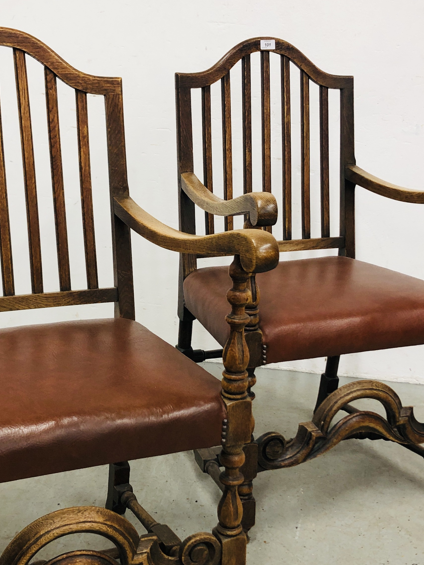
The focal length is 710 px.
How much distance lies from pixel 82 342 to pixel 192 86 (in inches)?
32.6

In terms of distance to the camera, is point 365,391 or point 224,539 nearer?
point 224,539

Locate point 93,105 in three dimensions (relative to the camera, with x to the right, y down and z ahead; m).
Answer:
(-0.43, -0.65, 2.59)

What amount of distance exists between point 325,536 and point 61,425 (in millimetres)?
857

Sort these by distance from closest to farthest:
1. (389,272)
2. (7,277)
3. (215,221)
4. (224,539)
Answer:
(224,539), (7,277), (389,272), (215,221)

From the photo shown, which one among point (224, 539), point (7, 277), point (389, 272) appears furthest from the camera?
point (389, 272)

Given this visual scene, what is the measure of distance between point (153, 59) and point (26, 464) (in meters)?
1.87

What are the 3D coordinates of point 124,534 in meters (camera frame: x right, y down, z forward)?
(-0.14, 0.40, 1.11)

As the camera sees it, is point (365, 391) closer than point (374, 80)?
Yes

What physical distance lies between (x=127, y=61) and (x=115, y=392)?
1.76 metres

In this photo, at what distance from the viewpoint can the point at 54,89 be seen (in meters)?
1.48

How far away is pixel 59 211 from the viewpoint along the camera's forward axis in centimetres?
150

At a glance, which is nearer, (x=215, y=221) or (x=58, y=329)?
(x=58, y=329)

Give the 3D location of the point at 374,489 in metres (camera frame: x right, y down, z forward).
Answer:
(0.41, 0.53, 1.84)

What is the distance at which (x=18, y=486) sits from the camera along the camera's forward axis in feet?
5.96

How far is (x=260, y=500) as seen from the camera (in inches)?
69.9

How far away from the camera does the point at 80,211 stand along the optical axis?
2.79m

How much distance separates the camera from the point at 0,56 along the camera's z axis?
9.53ft

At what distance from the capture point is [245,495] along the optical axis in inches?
61.8

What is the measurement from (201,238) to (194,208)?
26.8 inches

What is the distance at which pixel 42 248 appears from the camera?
119 inches

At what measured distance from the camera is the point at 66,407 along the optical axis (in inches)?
40.8

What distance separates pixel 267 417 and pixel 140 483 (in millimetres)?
521
